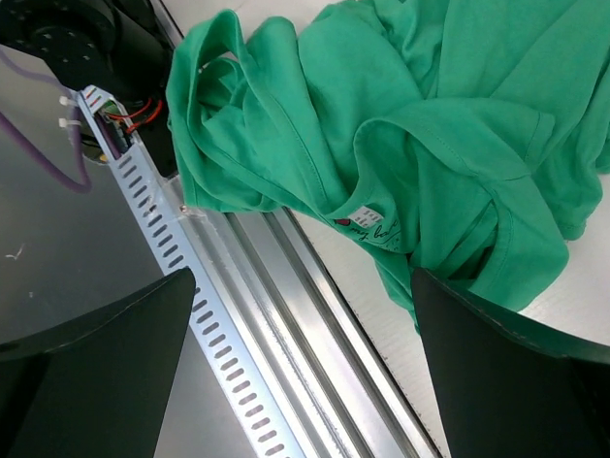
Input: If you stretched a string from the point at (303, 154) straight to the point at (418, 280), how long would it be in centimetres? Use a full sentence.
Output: The straight-line distance between the point at (303, 154) and the point at (418, 280) is 12.5 cm.
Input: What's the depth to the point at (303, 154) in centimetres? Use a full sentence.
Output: The estimated depth of the point at (303, 154) from the camera is 24.2 cm.
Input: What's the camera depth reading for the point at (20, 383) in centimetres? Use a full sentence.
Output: The distance between the lens and the point at (20, 383) is 6.1 cm.
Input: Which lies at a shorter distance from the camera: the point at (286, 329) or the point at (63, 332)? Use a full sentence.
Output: Between the point at (286, 329) and the point at (63, 332), the one that comes first in depth is the point at (63, 332).
